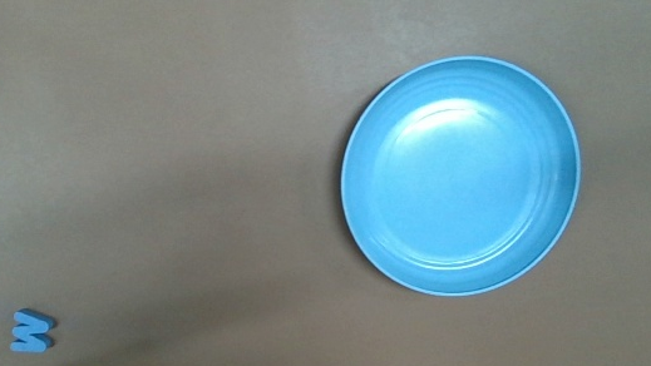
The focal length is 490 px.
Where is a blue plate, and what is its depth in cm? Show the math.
Position in the image: (462, 171)
Opposite edges: (343, 176), (580, 176)
Span in pixels = 580 - 343 = 237 px
Real span ~ 19.6 cm
Depth = focal length * real span / span in pixels = 490 * 19.6 / 237 = 40.5 cm
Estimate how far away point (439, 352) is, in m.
0.454
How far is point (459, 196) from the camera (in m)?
0.419
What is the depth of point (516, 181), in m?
0.417
